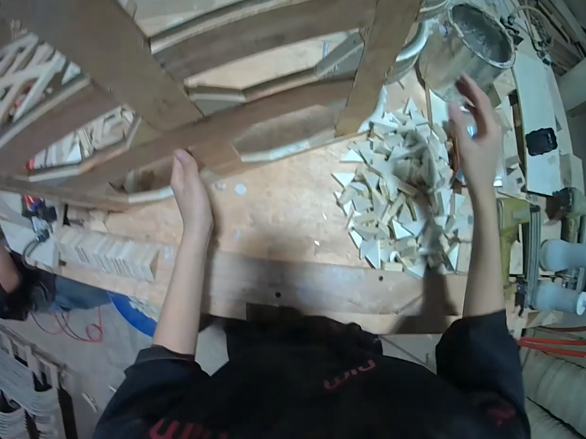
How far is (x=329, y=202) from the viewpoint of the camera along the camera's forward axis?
1.846 feet

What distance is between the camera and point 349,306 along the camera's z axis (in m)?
0.508

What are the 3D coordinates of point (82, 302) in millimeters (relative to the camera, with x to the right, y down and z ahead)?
(-749, 317, 822)

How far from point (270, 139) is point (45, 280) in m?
0.775

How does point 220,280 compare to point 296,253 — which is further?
point 296,253

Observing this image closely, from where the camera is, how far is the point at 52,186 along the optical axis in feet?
0.950

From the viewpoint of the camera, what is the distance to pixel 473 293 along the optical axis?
0.327m

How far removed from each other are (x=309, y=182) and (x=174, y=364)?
15.83 inches

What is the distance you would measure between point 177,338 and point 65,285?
699mm

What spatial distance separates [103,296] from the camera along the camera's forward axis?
918 mm

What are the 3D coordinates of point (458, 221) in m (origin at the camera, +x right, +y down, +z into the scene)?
(0.312, 0.005, 0.481)

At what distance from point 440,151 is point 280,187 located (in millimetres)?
334

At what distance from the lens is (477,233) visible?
0.317m

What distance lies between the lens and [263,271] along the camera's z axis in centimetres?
51.3

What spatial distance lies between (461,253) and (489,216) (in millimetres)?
223

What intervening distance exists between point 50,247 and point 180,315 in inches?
17.78

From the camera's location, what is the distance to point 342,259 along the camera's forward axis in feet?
1.824

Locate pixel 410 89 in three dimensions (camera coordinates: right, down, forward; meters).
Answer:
(0.277, -0.284, 0.571)

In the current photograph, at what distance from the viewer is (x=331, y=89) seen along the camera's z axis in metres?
0.331
